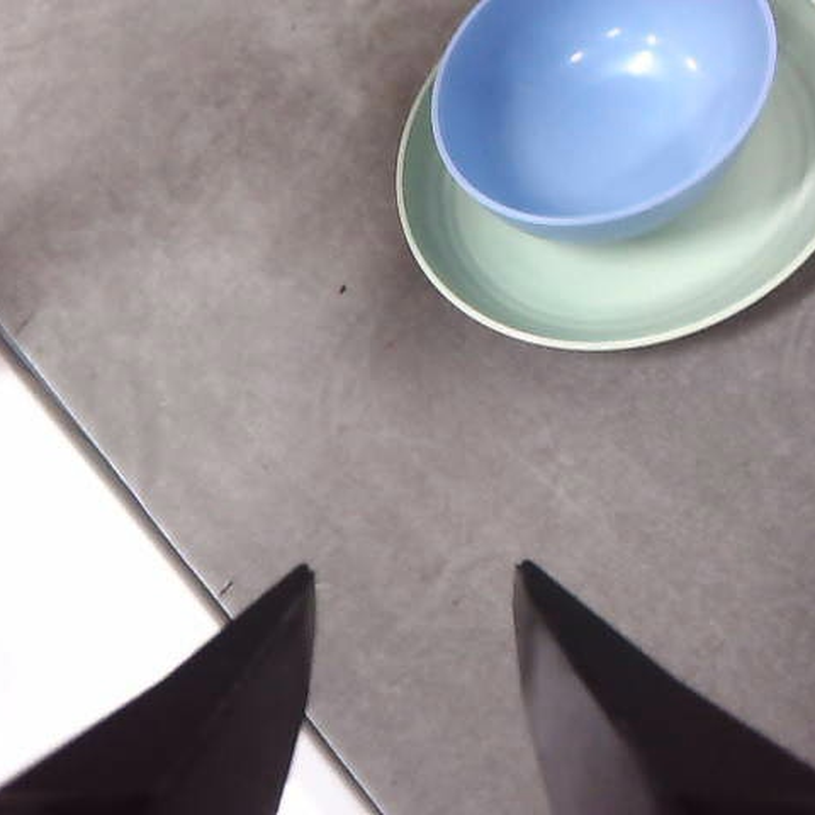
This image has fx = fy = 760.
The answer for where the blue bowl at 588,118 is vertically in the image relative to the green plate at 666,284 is up.
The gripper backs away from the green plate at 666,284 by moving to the left.
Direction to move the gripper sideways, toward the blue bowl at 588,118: right.
